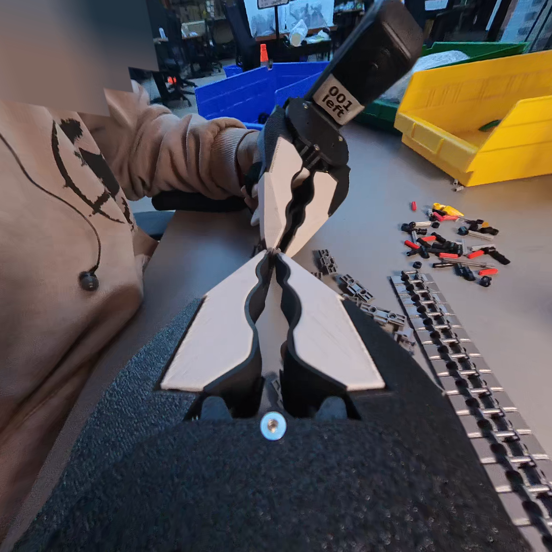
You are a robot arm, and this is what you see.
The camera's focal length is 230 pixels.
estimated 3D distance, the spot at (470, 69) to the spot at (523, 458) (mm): 543
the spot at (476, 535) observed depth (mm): 38
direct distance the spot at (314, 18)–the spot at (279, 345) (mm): 3014
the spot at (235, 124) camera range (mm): 299
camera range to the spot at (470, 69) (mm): 382
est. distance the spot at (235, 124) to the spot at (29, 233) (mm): 245
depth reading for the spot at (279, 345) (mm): 196
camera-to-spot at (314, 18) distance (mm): 2056
